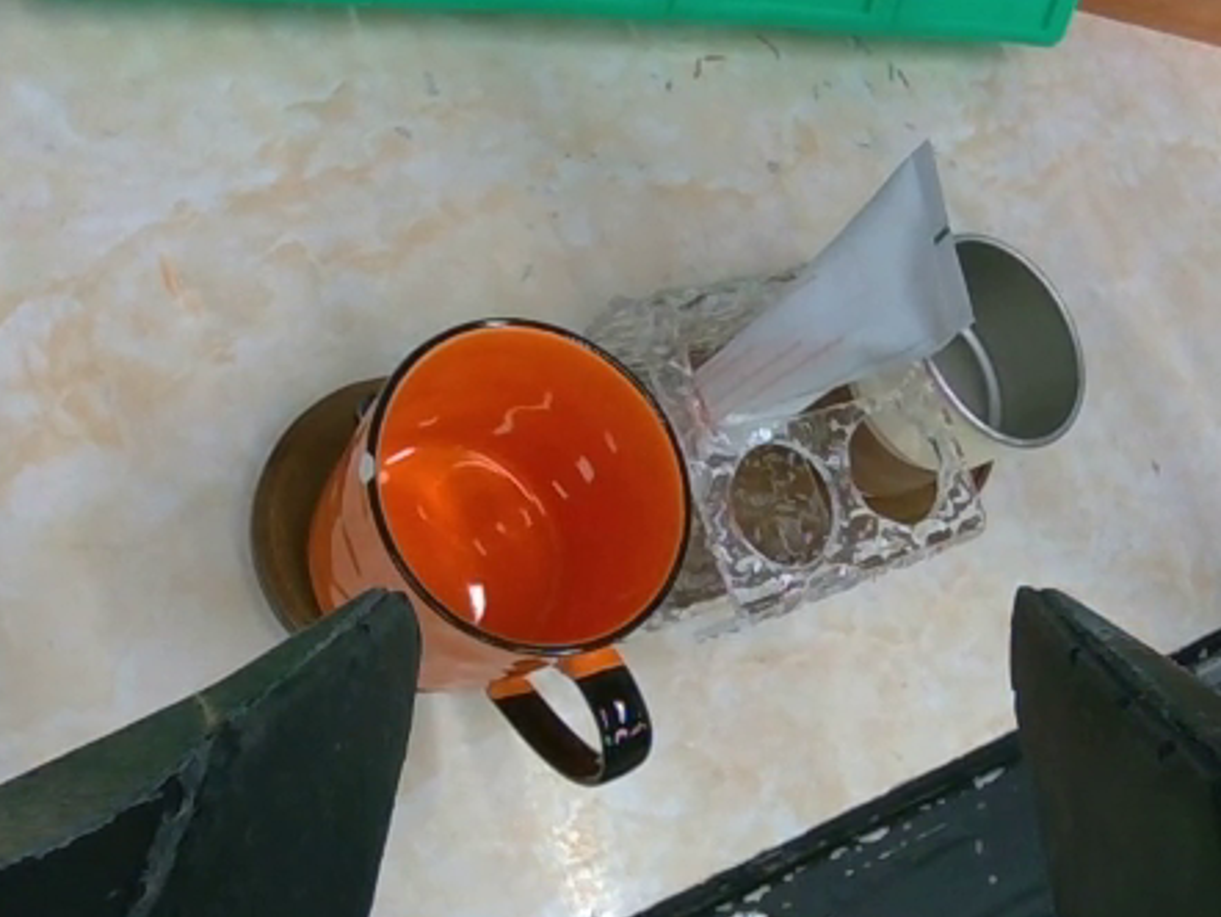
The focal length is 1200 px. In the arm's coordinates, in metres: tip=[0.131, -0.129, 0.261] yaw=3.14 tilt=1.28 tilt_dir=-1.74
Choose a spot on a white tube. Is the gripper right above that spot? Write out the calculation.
White tube: at (849, 302)
Spot straight below the gripper: (310, 799)
Gap right in the image ≈ 0.085 m
Gap up in the image ≈ 0.109 m
Image right, in the arm's axes = (cos(yaw), sin(yaw)) = (cos(3.14), sin(3.14)) = (-1.000, 0.002)
Image up, in the arm's axes = (-sin(yaw), cos(yaw)) = (-0.002, -1.000)
Move = gap right · image right + gap up · image up = 0.085 · (-1.000, 0.002) + 0.109 · (-0.002, -1.000) = (-0.085, -0.109) m
New position = tip + move = (0.131, -0.129) + (-0.085, -0.109) = (0.046, -0.238) m
Distance to move = √((-0.085)² + (-0.109)²) = 0.138 m
Lined up (within 0.02 m)? 0.138 ≥ 0.02, so no
